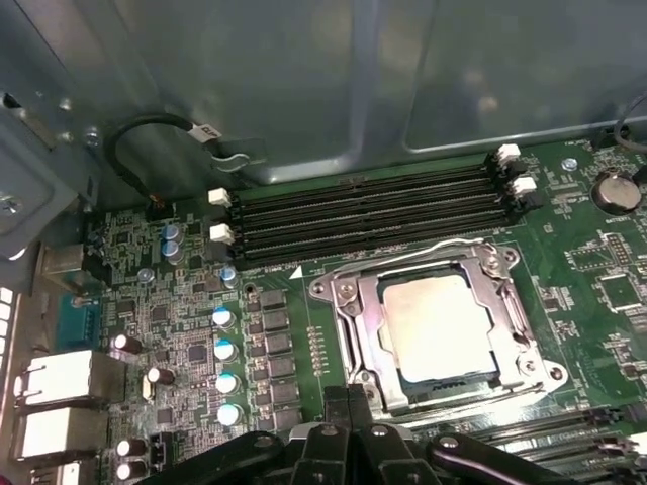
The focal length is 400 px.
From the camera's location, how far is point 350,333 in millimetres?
176

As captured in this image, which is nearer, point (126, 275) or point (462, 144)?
point (126, 275)

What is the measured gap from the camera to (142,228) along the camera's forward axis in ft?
0.677

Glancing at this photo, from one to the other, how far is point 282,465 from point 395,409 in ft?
0.234

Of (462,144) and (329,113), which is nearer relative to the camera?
(329,113)

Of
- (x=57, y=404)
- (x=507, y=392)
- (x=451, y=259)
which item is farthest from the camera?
(x=451, y=259)

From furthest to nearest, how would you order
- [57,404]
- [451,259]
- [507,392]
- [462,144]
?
[462,144]
[451,259]
[507,392]
[57,404]

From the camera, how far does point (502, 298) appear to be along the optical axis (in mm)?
180

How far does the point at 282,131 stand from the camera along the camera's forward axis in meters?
0.187

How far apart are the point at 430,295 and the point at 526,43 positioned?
11.1 centimetres

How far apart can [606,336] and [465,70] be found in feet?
0.437

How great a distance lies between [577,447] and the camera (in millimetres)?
155

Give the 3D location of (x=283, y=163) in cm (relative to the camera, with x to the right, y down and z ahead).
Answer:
(-2.0, -4.3, 20.9)

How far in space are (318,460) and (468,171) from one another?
169 millimetres

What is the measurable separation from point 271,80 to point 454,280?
11.7 centimetres

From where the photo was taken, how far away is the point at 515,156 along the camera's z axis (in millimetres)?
200

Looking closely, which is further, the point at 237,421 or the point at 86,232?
the point at 86,232

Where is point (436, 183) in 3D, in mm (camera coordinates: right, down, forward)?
(60, -33, 211)

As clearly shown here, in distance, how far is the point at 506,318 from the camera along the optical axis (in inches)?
6.92

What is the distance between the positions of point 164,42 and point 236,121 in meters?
0.045

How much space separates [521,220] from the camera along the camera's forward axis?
20.3cm

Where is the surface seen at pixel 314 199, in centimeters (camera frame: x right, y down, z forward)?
(-0.3, -2.4, 20.6)

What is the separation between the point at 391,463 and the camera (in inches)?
3.61
